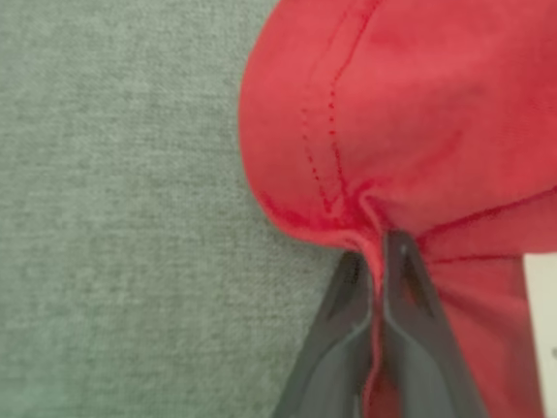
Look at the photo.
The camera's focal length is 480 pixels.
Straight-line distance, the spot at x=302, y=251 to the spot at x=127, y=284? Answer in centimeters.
3.3
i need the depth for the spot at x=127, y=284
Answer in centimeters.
9.0
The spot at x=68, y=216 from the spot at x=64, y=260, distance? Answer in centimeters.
0.9
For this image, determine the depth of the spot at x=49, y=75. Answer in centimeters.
11.1
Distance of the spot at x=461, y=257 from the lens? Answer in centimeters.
9.2
